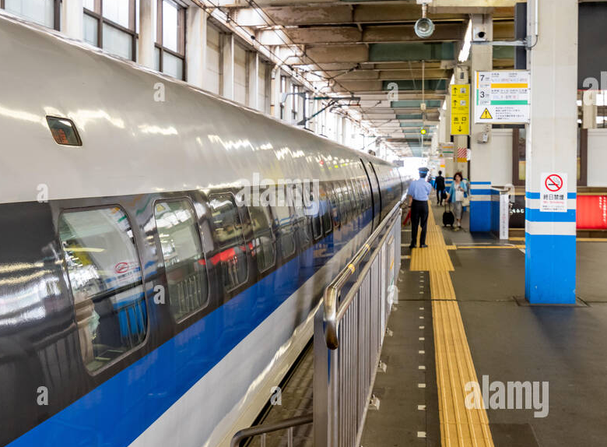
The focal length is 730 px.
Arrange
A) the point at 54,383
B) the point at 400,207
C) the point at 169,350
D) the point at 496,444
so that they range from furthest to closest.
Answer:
the point at 400,207 → the point at 496,444 → the point at 169,350 → the point at 54,383

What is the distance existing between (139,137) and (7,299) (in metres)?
1.33

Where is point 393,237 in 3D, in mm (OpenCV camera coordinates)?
(1010, 154, 8307)

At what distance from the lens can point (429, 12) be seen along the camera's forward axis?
19.4 metres

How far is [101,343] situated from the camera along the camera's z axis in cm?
251

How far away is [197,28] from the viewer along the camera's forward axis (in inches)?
759

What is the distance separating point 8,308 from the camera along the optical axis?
1.97 metres

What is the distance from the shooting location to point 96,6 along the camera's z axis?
568 inches

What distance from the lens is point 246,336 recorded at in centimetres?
463

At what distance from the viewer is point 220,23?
69.4ft

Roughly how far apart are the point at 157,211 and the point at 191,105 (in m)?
1.05

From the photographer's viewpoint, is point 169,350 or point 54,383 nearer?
point 54,383

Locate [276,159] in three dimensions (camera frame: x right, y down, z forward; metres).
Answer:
(-0.23, -0.54, 6.13)

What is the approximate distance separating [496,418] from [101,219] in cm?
338

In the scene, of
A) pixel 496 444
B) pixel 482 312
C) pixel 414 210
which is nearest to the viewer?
pixel 496 444

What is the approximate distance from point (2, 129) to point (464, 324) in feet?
21.4

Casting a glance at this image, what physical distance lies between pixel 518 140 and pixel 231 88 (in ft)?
28.4

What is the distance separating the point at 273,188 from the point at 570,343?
134 inches

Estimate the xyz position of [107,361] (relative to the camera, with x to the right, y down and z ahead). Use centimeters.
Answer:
(-69, 48, 253)

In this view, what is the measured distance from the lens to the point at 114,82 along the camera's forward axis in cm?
313

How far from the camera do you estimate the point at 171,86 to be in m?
3.96

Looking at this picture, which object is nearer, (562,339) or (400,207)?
(562,339)

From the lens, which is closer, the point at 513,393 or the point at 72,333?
the point at 72,333
